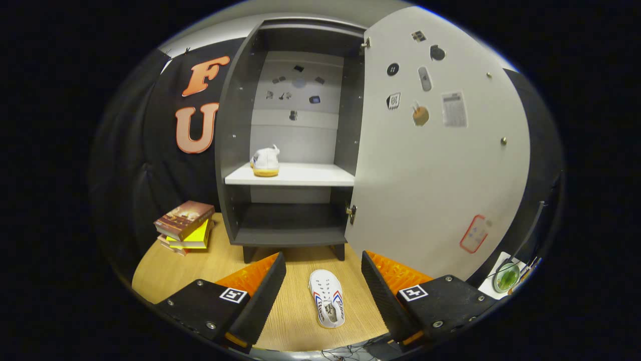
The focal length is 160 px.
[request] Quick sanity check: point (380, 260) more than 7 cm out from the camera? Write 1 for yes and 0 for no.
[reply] 1
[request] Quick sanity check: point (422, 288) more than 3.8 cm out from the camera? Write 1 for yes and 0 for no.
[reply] 1
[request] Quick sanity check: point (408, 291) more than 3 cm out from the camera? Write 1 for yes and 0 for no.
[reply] 1
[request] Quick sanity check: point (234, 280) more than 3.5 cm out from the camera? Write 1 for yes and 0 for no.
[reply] 1
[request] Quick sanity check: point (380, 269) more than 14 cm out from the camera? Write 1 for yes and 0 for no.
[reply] 0
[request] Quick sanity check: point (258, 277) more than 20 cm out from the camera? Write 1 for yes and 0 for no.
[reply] 0
